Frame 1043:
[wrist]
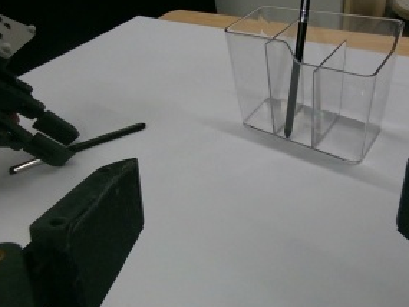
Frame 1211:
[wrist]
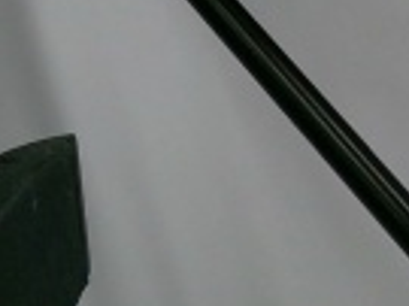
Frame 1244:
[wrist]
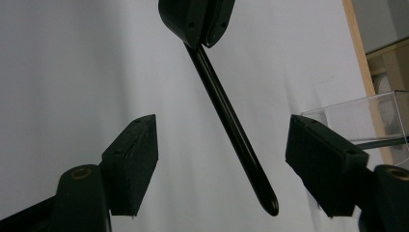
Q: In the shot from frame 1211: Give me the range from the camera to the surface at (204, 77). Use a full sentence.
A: In camera coordinates, the surface at (204, 77) has a depth of 23.0 cm.
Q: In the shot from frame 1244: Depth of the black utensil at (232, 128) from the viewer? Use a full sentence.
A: Along the camera's viewing axis, the black utensil at (232, 128) is 9.2 cm out.
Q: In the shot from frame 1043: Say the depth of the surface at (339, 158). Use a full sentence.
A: Seen from the camera, the surface at (339, 158) lies at a depth of 26.0 cm.
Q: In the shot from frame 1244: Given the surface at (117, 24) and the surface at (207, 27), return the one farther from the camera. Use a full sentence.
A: Of the surface at (117, 24) and the surface at (207, 27), the one with the larger depth is the surface at (117, 24).
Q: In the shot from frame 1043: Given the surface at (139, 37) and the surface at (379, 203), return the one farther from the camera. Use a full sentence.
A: Looking at the surface at (139, 37) and the surface at (379, 203), the one further back is the surface at (139, 37).
